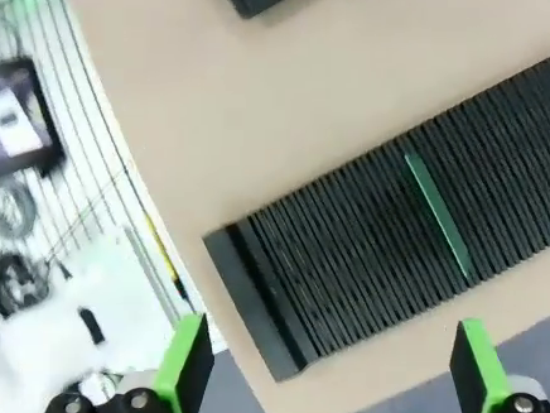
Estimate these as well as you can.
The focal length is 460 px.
extra camera distance the spot at pixel 112,145 compared to the spot at pixel 485,366: 603 millimeters
the lone BCB at 439,217 depth from viewpoint: 436 millimeters
measured depth of the spot at pixel 179,243: 529 millimeters
depth reading for the spot at pixel 175,133: 529 millimeters
